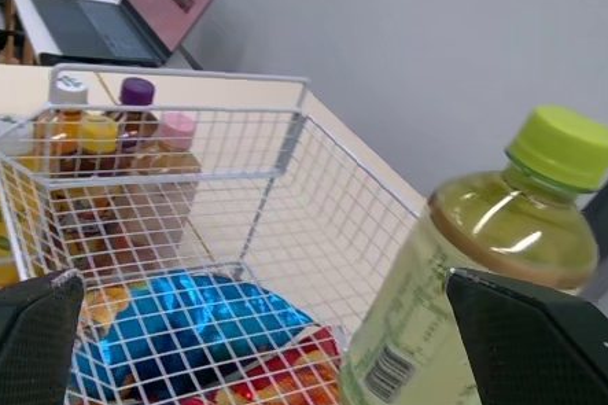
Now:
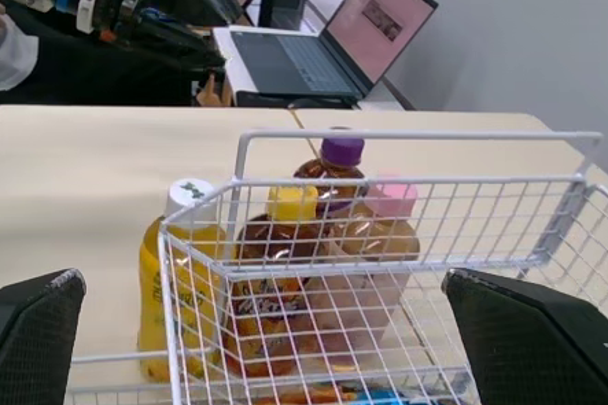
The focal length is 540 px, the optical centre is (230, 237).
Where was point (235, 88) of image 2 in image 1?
[37, 50]
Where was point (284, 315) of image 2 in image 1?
[97, 224]
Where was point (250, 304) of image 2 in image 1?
[68, 218]
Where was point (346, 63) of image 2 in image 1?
[146, 31]
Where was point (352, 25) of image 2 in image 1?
out of view
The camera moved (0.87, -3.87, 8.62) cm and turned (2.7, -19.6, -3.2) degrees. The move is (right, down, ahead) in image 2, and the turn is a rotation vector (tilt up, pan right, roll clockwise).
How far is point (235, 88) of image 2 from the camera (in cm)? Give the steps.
In image 1: (37, 50)
Lens distortion: small
Without the rotation = (37, 50) rotated by (-2.7, 19.6, 3.2) degrees = (240, 83)
Disparity in x = 240 − 235 = 5 px, too small to triangulate
Estimated depth ≈ 103.8 cm
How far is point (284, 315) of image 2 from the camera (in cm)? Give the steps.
In image 1: (97, 224)
Lens distortion: small
Without the rotation = (97, 224) rotated by (-2.7, 19.6, 3.2) degrees = (285, 248)
Disparity in y = 248 − 315 = -67 px
Pixels from centre = 248 − 237 = 11 px
Depth = (focal length × move down − pixels from centre × move ahead) ÷ disparity = (540 × (-3.87) − 11 × 8.62) ÷ (-67) = (-2089.8 − 94.82) ÷ (-67) = -2184.62 ÷ (-67) = 32.6 cm
